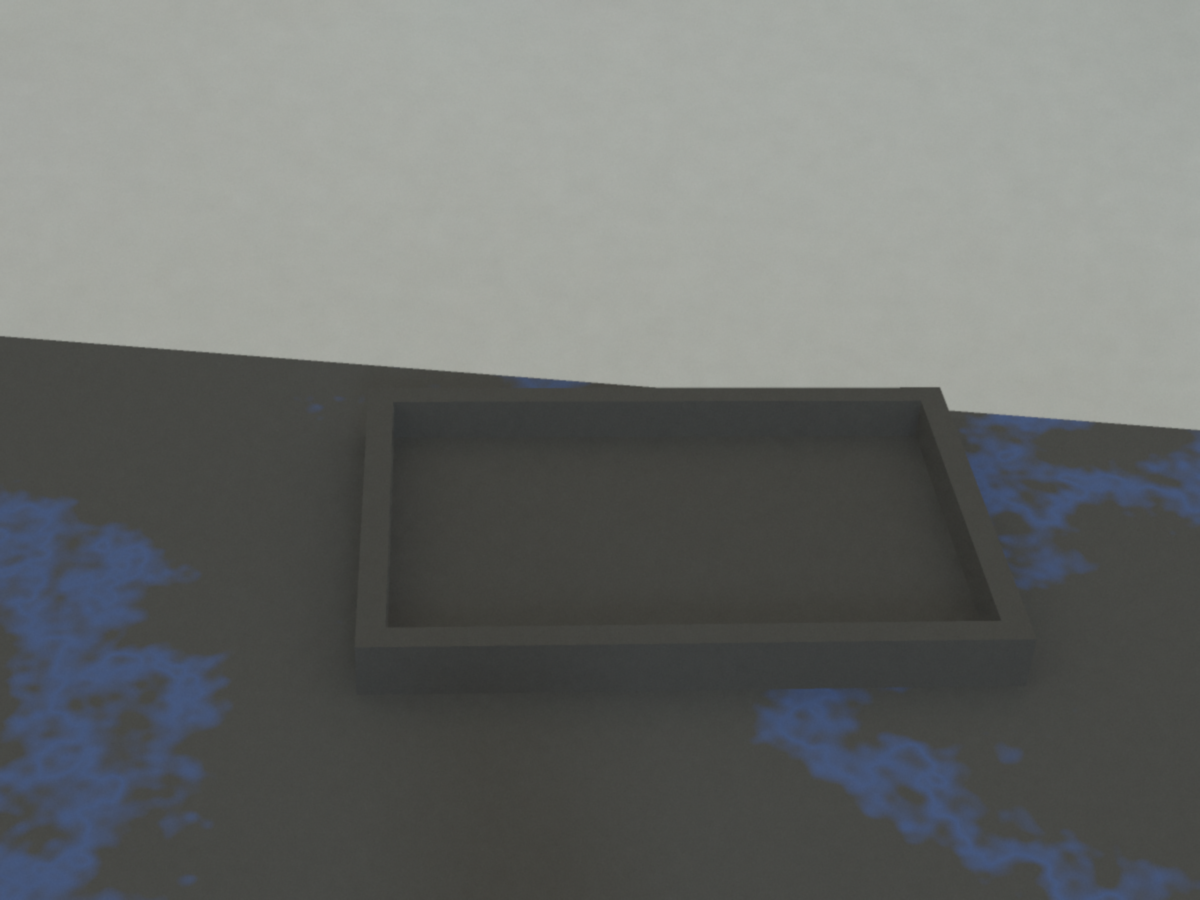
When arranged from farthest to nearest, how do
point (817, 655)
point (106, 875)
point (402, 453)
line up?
point (402, 453)
point (817, 655)
point (106, 875)

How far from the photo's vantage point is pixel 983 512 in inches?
21.34

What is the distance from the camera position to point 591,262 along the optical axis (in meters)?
2.578

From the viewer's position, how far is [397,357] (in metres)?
2.367

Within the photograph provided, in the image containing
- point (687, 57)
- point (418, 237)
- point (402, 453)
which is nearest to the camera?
point (402, 453)

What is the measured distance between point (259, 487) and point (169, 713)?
0.096 metres

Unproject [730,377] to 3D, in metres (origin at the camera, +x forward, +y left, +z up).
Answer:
(2.361, -0.158, 0.088)

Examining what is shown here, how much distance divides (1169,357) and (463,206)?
95.9cm

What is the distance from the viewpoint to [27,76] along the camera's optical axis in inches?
117.11

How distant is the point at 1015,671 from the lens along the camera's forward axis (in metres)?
0.504

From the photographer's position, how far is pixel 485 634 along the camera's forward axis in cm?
49.0

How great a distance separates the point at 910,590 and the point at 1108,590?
0.057m

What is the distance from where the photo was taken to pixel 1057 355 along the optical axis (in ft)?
7.989

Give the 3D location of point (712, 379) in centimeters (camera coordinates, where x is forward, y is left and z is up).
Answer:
(235.6, -13.6, 8.5)

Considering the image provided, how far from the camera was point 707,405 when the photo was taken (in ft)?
1.913

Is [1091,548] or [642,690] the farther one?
[1091,548]

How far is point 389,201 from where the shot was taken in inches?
106.05

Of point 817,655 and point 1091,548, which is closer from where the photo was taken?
point 817,655

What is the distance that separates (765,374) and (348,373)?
1.778 m

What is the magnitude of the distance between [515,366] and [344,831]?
191.6 cm

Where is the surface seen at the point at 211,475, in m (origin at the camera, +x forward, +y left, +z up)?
(0.568, 0.113, -0.007)

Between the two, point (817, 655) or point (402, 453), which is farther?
point (402, 453)

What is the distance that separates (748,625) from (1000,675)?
6.7 cm
